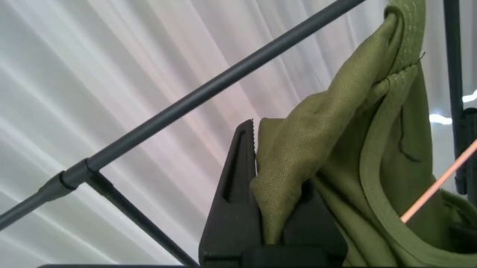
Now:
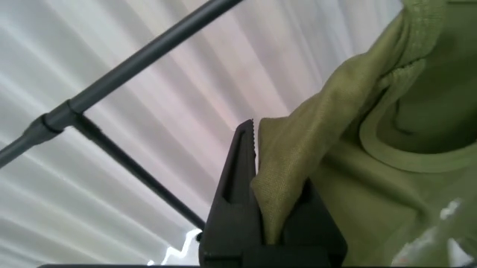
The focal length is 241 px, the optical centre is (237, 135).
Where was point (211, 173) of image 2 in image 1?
[204, 213]
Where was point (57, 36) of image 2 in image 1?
[61, 83]
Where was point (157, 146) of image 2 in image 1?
[151, 187]
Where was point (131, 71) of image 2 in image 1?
[147, 134]
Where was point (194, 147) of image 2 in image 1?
[188, 188]
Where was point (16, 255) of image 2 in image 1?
out of view
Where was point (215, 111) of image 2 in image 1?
[210, 152]
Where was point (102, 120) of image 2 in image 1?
hidden
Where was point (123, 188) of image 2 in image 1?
[113, 231]
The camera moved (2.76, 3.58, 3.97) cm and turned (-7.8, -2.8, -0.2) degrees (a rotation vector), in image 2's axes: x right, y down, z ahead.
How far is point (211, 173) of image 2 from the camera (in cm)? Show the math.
Same point in image 1: (204, 213)
Lens distortion: small
With the camera's turn undone = (204, 213) rotated by (7.8, 2.8, 0.2) degrees = (217, 178)
Disparity in x = 217 - 211 = 6 px, too small to triangulate
Estimated depth ≈ 132.3 cm
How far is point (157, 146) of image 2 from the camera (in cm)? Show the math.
Same point in image 1: (151, 187)
Lens distortion: small
With the camera's turn undone = (151, 187) rotated by (7.8, 2.8, 0.2) degrees = (165, 153)
Disparity in x = 165 - 157 = 8 px, too small to triangulate
Estimated depth ≈ 115.4 cm
